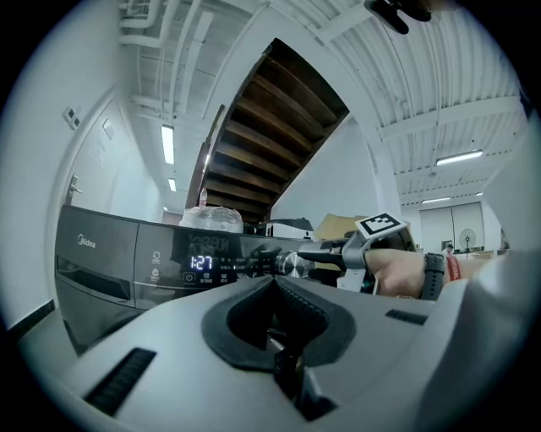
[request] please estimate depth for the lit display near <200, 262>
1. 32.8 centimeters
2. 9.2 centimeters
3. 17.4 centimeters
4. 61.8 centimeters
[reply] 3
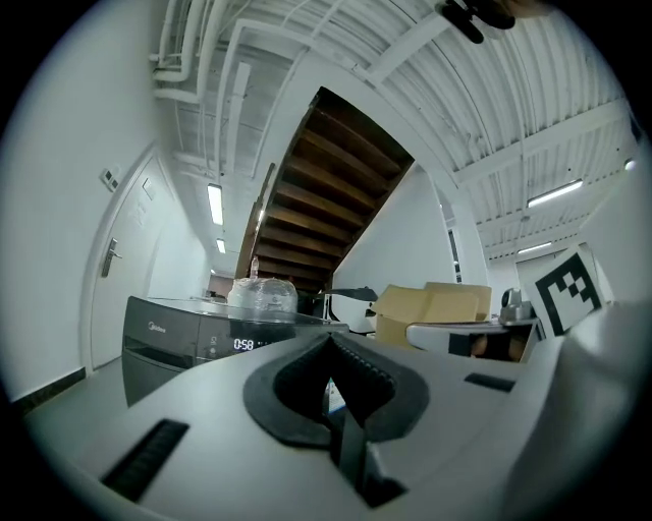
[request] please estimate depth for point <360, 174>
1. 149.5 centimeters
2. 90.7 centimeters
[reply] 1
